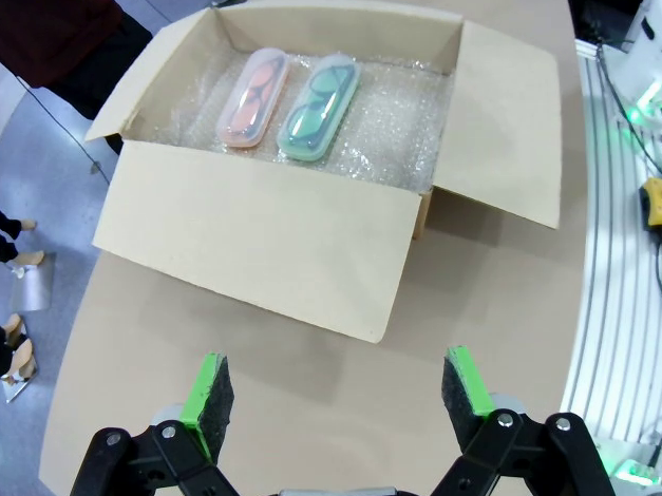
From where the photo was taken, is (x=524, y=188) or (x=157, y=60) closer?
(x=524, y=188)

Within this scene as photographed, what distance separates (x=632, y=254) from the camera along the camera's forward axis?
48.9 cm

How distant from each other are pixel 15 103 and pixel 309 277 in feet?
11.00

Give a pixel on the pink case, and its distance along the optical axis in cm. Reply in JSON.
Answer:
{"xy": [256, 97], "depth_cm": 47.6}

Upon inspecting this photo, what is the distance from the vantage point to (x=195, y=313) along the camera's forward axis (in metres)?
0.41

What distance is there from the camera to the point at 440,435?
0.33m

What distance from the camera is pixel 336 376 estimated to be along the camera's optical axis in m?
0.37

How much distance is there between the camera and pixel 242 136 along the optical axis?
1.507 feet

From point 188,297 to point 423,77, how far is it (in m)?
0.41

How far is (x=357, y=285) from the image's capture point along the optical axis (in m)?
0.31

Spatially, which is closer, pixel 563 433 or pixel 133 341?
pixel 563 433

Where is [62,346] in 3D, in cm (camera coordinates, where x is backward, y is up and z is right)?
(-139.5, -44.2, -121.5)

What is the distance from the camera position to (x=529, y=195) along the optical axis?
0.991ft

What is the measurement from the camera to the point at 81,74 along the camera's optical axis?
2.424 ft

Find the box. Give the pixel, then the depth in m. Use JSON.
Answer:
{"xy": [259, 232], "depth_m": 0.339}

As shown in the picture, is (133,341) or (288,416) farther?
(133,341)

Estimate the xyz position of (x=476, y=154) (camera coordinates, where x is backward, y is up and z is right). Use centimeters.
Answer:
(-31.5, 8.3, 12.8)

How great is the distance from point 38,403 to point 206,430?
75.93 inches

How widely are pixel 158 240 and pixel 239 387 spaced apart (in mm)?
175
